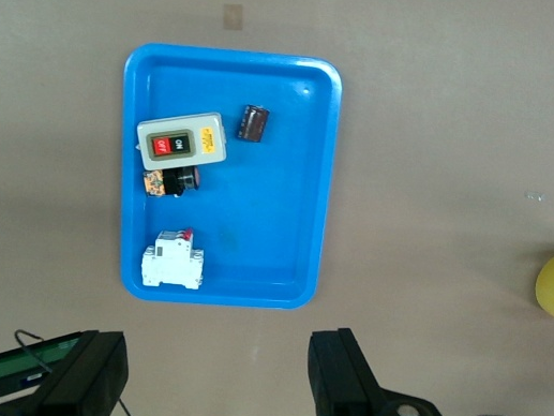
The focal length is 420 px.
**Question:** Is the breadth of the blue tray @ (256, 212) smaller than 190 millimeters?
(a) Yes
(b) No
**Answer:** b

